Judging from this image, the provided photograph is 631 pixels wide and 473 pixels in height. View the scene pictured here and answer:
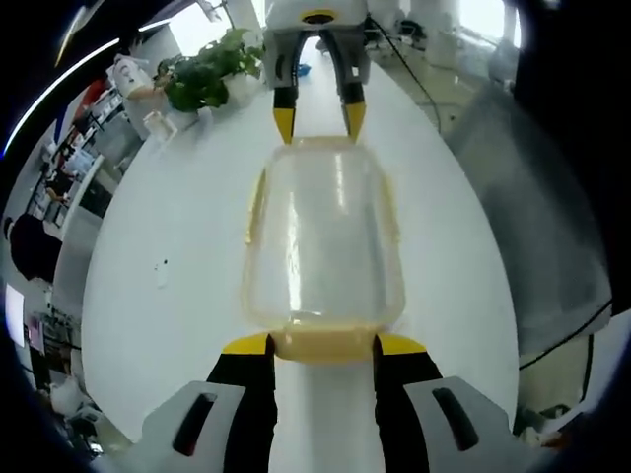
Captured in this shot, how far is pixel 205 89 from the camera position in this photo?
44.6cm

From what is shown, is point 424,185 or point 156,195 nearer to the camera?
point 424,185

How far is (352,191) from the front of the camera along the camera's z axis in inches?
8.12

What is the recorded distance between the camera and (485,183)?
30.0cm

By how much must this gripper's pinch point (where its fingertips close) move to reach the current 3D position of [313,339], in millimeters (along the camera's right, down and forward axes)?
(-3, 11, -10)

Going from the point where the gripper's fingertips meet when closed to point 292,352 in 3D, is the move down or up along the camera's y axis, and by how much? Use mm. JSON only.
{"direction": "down", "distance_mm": 20}

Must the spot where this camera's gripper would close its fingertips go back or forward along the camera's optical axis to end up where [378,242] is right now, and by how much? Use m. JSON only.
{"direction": "forward", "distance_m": 0.077}

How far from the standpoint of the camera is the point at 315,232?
7.98 inches

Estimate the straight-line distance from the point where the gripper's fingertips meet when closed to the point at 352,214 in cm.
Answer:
11.2

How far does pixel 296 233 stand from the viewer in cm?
20.4

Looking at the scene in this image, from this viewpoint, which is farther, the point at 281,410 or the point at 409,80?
the point at 409,80

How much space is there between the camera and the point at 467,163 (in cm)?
33.3

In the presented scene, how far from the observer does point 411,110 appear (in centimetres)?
41.4

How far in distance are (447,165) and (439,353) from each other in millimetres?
318

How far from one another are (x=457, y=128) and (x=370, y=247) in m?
0.362

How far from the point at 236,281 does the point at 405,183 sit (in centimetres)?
31.0

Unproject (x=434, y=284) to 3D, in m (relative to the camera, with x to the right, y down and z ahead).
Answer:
(0.149, 0.062, 0.242)

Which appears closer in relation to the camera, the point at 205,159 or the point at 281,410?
the point at 281,410

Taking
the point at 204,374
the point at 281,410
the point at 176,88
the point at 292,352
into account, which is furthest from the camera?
the point at 176,88

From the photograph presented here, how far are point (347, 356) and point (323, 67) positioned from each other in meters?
0.914

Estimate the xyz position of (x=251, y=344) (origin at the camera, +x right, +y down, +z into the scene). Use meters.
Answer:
(-0.034, 0.052, 0.088)

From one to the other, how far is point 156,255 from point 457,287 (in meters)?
0.557

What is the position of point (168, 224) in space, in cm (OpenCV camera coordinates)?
(-34.8, -2.9, 38.1)

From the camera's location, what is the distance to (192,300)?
29.0cm

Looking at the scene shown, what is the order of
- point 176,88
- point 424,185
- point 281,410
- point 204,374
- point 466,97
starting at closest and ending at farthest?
point 281,410 < point 204,374 < point 424,185 < point 176,88 < point 466,97

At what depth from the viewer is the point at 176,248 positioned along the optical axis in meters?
0.343

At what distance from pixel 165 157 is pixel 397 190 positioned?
74.4cm
